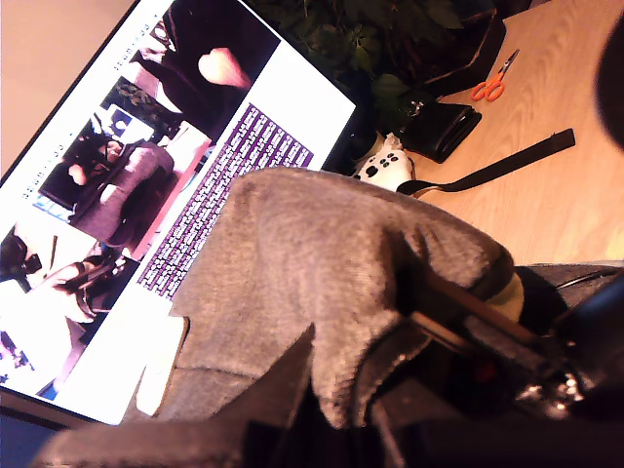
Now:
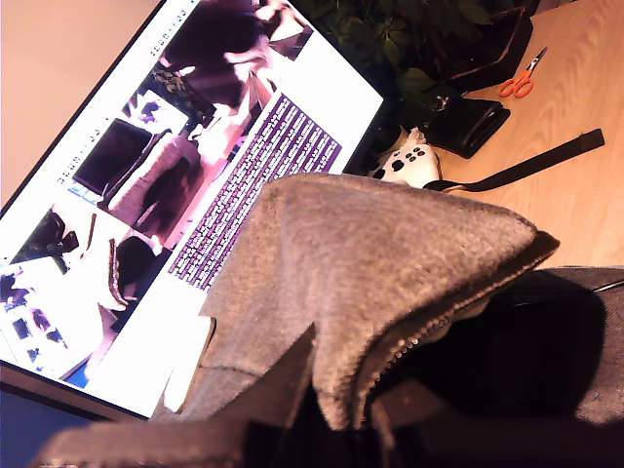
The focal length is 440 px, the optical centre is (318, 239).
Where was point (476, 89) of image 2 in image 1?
[450, 93]
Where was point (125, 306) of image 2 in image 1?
[93, 318]
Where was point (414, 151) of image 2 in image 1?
[388, 157]
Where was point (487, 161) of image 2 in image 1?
[458, 165]
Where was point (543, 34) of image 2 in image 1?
[515, 36]
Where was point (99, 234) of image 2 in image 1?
[66, 247]
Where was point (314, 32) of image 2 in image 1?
[281, 42]
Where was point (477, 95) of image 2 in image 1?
[451, 99]
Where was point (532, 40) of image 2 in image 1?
[505, 42]
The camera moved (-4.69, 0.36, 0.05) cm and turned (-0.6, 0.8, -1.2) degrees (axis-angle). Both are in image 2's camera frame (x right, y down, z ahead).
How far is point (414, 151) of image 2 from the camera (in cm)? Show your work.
In image 1: (388, 157)
Lens distortion: small
Without the rotation = (388, 157) rotated by (0.6, -0.8, 1.2) degrees = (384, 154)
Shift in x = 384 - 414 = -30 px
Pixels from centre = 384 - 318 = 66 px
Depth = (focal length * move right - pixels from centre * move ahead) / shift = (440 * (-4.69) - 66 * 0.05) / (-30) = (-2063.6 - 3.3) / (-30) = -2066.9 / (-30) = 68.9 cm
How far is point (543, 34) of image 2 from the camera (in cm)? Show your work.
In image 1: (515, 36)
Lens distortion: small
Without the rotation = (515, 36) rotated by (0.6, -0.8, 1.2) degrees = (513, 36)
Shift in x = 513 - 543 = -30 px
Pixels from centre = 513 - 318 = 195 px
Depth = (focal length * move right - pixels from centre * move ahead) / shift = (440 * (-4.69) - 195 * 0.05) / (-30) = (-2063.6 - 9.75) / (-30) = -2073.35 / (-30) = 69.1 cm
